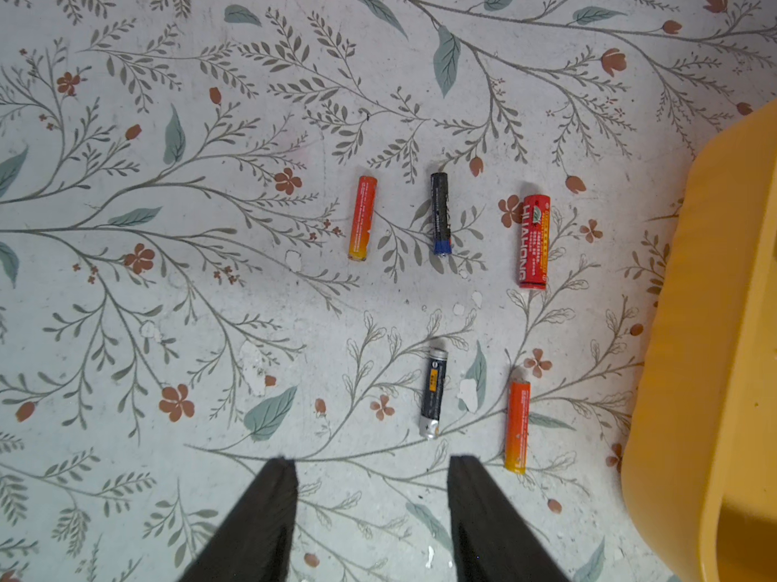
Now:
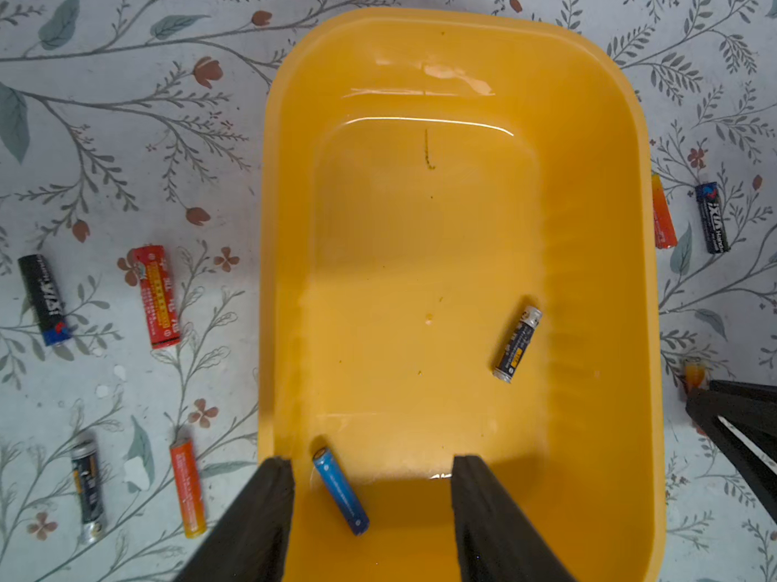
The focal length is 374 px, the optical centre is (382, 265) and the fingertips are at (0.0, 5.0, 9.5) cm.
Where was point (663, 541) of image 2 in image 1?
out of view
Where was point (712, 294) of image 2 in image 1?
out of view
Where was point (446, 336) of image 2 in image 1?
out of view
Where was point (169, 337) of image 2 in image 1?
[543, 282]
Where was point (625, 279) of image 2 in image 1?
out of view
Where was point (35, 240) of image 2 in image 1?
[438, 162]
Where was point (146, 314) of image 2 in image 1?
[526, 255]
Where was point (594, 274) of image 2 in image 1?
out of view
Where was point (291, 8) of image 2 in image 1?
[700, 24]
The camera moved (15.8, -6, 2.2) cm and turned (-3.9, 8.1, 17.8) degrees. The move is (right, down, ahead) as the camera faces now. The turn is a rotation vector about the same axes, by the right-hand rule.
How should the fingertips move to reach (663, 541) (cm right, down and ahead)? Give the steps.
Match in image 1: out of view, so can't triangulate
Depth ≈ 14.9 cm
Right of the camera ≈ 11.3 cm
Down from the camera ≈ 10.4 cm
From the fingertips = (right, down, depth) − fingertips = (11.3, 10.4, 14.9) − (0.0, 5.0, 9.5) = (11.3, 5.4, 5.4) cm
Is that point where the fingertips would close? no
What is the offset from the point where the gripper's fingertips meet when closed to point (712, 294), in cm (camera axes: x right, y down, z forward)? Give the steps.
Match in image 1: out of view, so can't triangulate
Depth ≈ 23.2 cm
Right of the camera ≈ 20.6 cm
Down from the camera ≈ 1.7 cm
From the fingertips = (right, down, depth) − fingertips = (20.6, 1.7, 23.2) − (0.0, 5.0, 9.5) = (20.6, -3.3, 13.7) cm
Is that point where the fingertips would close? no
